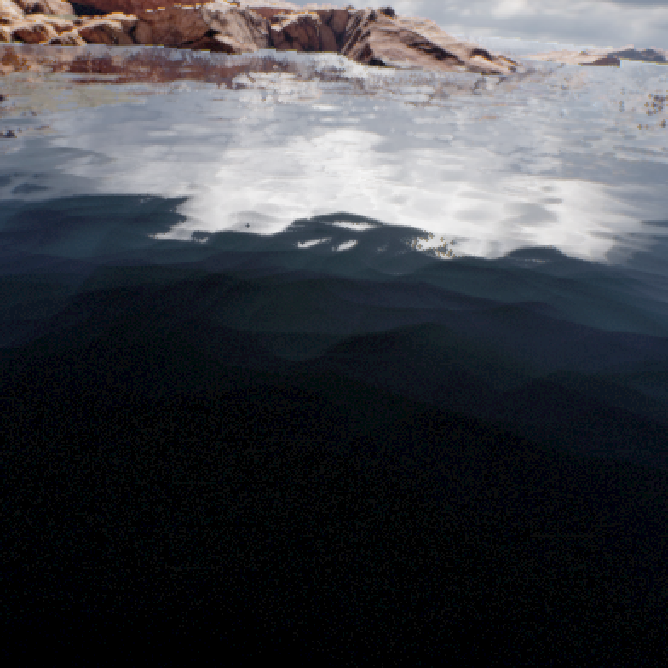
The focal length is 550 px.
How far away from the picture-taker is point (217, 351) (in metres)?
15.1

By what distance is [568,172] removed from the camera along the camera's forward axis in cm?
3774

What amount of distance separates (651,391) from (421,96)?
196 feet

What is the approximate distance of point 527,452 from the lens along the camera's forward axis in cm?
1332

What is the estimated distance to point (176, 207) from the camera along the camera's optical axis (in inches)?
956

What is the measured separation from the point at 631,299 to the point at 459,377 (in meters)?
9.78

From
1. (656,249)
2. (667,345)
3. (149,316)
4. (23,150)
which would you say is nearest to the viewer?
(149,316)

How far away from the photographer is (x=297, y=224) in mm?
24039

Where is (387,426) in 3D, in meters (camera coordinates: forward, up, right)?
(13.38, -2.14, 1.22)

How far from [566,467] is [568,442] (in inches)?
36.6

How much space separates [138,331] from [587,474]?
1181 cm

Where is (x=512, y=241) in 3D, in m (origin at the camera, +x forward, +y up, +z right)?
(25.10, 4.25, 7.98)

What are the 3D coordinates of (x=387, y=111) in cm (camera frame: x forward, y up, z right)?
(5381, 2258, 544)

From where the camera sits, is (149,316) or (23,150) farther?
(23,150)

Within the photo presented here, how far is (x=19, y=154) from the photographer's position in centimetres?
2870

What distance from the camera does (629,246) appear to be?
26250mm

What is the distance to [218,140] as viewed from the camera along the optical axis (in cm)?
3624

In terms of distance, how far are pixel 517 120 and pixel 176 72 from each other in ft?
139

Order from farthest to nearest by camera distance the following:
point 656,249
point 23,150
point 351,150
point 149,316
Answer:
1. point 351,150
2. point 23,150
3. point 656,249
4. point 149,316

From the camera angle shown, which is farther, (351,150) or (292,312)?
(351,150)

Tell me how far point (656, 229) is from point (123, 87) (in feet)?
160

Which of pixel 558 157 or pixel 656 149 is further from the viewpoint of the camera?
pixel 656 149

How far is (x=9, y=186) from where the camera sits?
79.2ft
